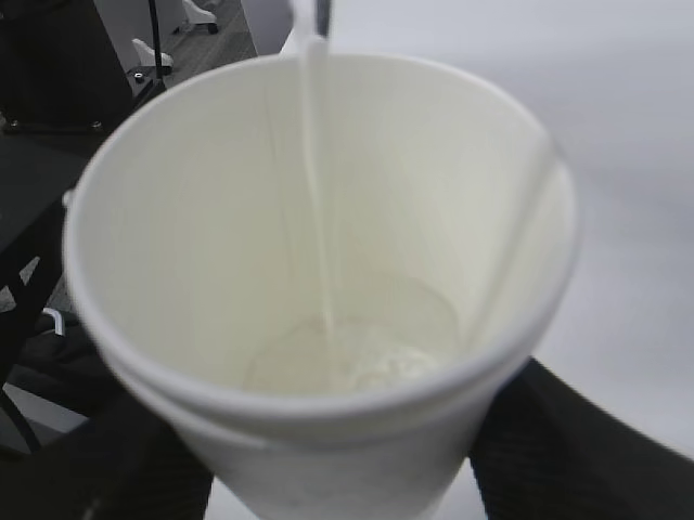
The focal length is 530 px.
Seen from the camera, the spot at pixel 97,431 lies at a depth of 0.08 m.
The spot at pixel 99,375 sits 0.86 m from the camera.
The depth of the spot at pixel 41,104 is 0.40 m.
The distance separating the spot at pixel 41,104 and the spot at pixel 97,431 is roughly 0.40 m.
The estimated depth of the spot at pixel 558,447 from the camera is 0.07 m.
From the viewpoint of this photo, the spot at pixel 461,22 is 0.56 m away.
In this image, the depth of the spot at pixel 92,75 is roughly 0.40 m.
